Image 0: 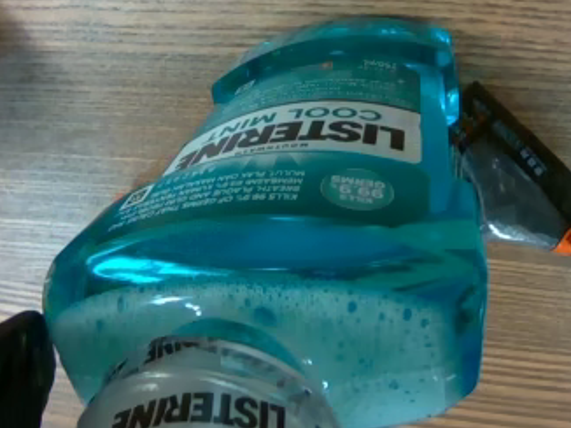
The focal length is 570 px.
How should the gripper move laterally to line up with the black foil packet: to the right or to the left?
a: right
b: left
a
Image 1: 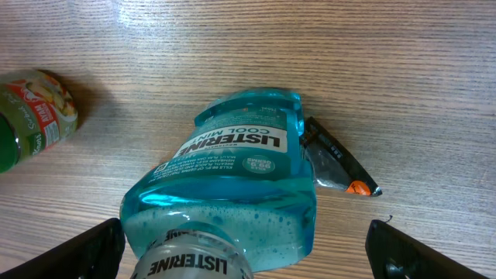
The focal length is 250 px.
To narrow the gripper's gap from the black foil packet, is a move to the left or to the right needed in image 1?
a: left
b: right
b
